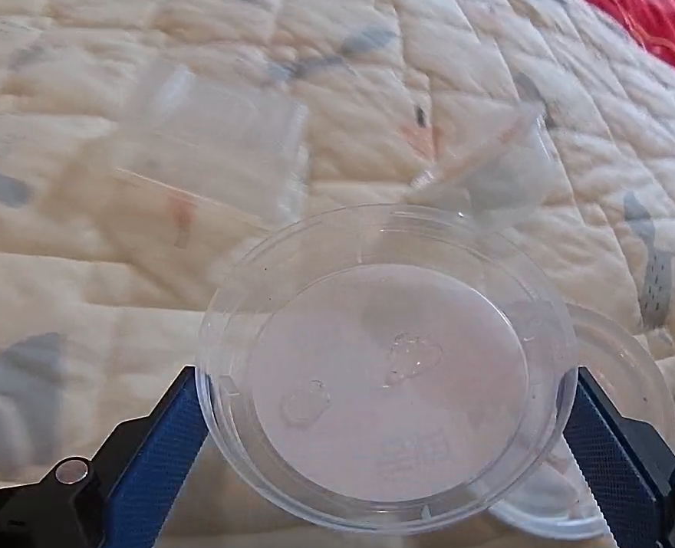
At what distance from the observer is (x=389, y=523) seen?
9.8 centimetres

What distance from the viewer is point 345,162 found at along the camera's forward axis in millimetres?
212

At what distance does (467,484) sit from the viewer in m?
0.100

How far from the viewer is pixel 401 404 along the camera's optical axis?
4.29 inches

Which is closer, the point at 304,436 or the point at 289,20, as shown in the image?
the point at 304,436

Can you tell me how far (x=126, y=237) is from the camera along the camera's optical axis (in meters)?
0.164

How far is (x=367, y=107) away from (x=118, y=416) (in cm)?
18.4

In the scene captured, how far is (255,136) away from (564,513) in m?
0.200

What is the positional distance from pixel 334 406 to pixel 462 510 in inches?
1.55

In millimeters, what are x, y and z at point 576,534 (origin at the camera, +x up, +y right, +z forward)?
(-93, 80, 131)

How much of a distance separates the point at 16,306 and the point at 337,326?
11.0 centimetres

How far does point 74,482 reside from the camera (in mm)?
68

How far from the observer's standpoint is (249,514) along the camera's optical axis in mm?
123

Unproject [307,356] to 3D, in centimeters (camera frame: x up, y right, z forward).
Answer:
(-2.1, -0.8, 11.7)

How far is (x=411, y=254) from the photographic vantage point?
129 mm

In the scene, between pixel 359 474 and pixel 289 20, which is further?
pixel 289 20

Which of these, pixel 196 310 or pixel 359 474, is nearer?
pixel 359 474
